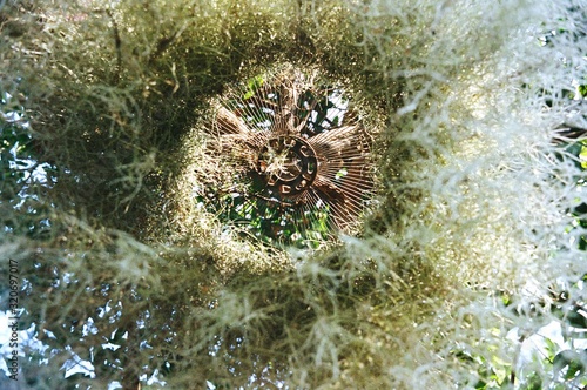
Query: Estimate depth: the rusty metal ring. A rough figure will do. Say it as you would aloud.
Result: Two hundred fifty-two centimetres.
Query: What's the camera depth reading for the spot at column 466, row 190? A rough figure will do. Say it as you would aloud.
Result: Two hundred sixteen centimetres.
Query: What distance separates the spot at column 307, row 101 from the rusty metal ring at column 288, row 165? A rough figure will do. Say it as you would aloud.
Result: Seventeen centimetres.
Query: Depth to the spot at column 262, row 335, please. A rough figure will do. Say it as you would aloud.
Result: Two hundred seventeen centimetres.
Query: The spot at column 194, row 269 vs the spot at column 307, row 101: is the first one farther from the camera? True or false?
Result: False.
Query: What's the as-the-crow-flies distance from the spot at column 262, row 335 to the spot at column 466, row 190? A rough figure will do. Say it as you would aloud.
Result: Forty-nine centimetres.
